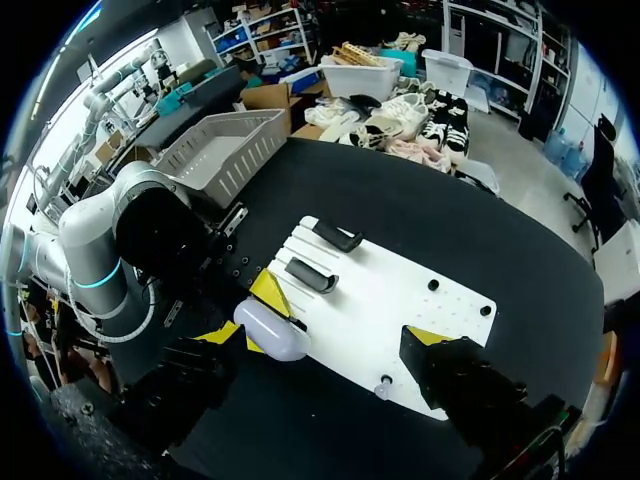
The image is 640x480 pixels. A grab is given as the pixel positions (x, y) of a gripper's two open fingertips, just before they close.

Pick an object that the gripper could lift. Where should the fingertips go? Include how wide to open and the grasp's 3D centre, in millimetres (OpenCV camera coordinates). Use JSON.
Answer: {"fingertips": [[305, 296], [323, 266]], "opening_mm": 43, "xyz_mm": [-12, 36, 252]}

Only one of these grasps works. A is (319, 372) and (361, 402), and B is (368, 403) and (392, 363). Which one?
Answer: B

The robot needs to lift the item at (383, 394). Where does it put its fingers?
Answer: [[366, 377], [398, 390]]

